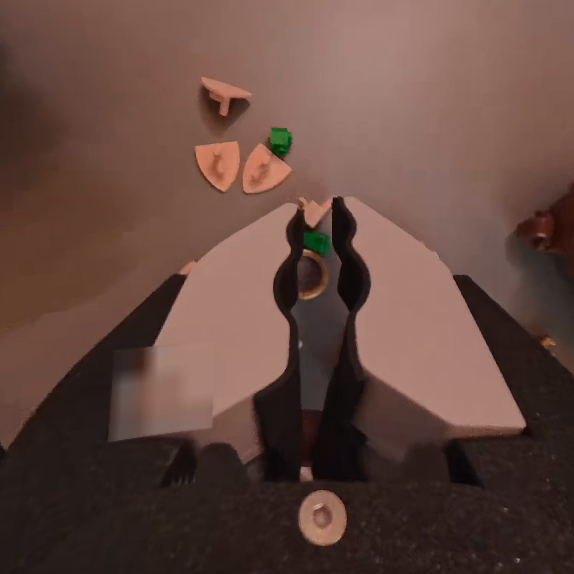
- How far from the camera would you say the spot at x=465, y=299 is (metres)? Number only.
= 0.084
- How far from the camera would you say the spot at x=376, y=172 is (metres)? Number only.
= 0.154
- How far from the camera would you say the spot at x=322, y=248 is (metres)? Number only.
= 0.150
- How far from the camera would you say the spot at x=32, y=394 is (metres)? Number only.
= 0.152
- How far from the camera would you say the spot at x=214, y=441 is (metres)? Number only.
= 0.069
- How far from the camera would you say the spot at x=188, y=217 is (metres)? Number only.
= 0.153
